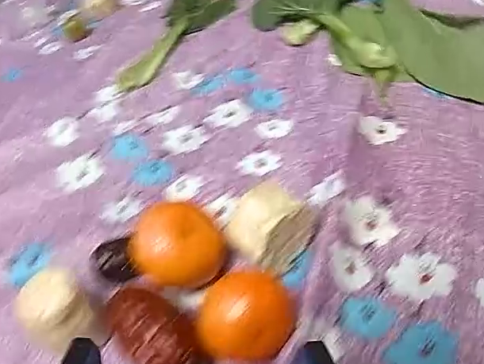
Input: How wide does the hand have to open to take the orange at x=243, y=319?
Output: 33 mm.
